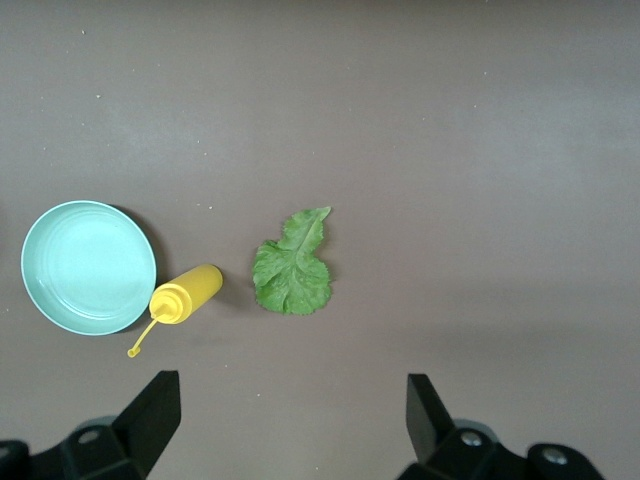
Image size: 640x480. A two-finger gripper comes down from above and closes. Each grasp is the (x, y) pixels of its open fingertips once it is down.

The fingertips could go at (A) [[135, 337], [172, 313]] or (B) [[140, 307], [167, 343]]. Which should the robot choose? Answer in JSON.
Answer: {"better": "B", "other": "finger_hits_object"}

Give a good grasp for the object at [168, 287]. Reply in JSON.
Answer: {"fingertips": [[148, 314], [163, 332]]}

